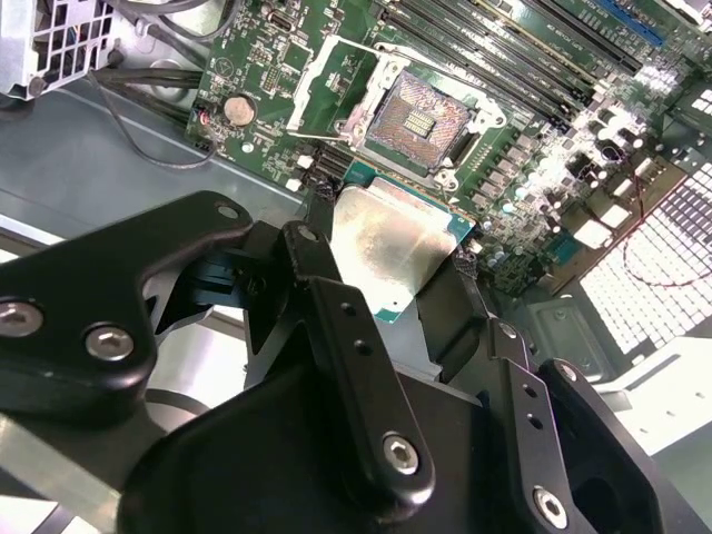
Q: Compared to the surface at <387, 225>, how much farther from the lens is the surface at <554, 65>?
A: 5.4 inches
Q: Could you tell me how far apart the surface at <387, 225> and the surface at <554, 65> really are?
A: 8.4 inches
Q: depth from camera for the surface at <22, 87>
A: 8.7 inches
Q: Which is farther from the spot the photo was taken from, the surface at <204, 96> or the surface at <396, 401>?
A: the surface at <204, 96>
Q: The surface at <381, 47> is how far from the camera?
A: 10.9 inches
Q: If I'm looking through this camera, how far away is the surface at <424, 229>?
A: 5.6 inches
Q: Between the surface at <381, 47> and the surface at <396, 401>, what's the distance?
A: 10.2 inches
